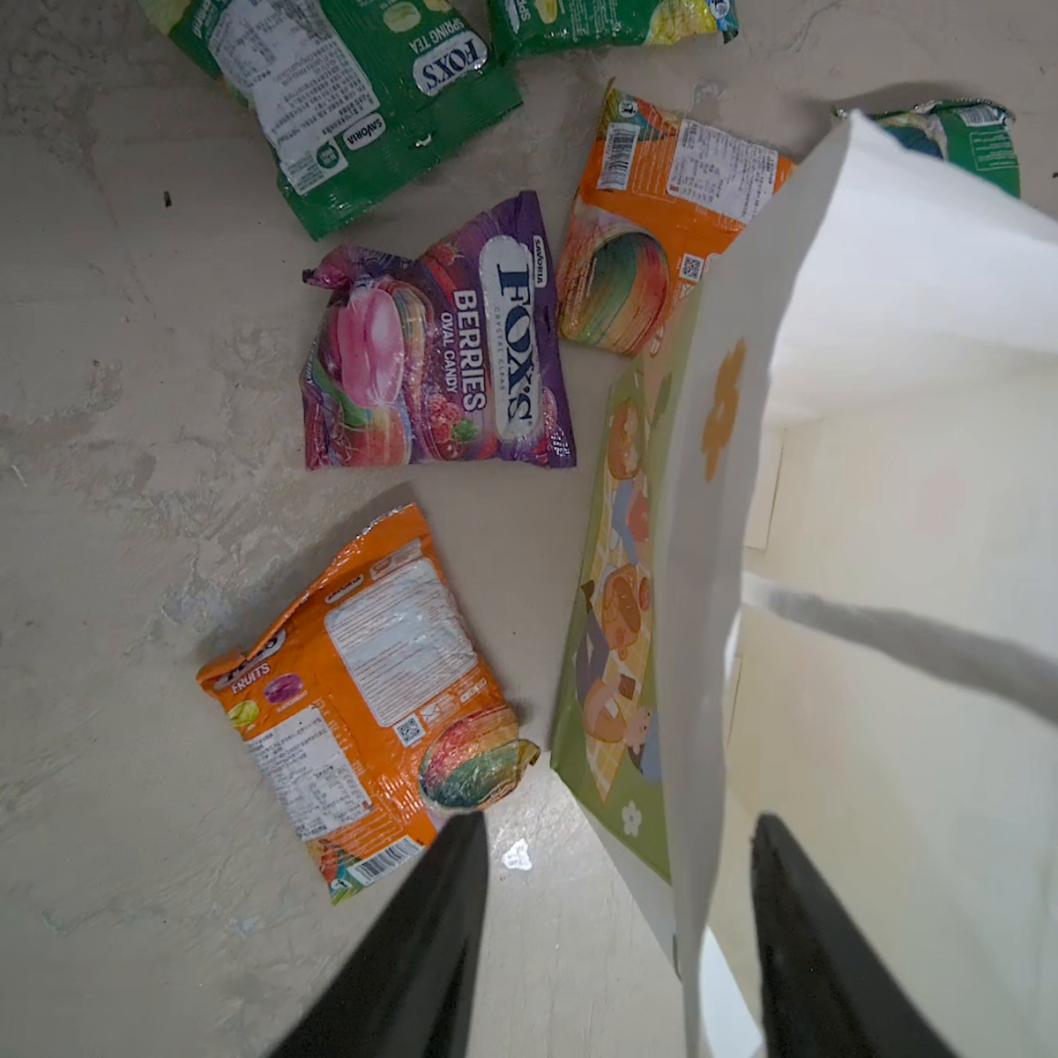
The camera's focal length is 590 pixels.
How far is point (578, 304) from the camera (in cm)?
33.1
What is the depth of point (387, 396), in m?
0.284
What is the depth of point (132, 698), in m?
0.310
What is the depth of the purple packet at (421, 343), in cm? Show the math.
Physical span ~ 12.2 cm
Endpoints: (309, 356), (555, 328)
Span in the image = sqrt((555 - 309)**2 + (356 - 328)**2) = 248 px
Depth = focal length * physical span / span in the image = 590 * 12.2 / 248 = 29.0 cm
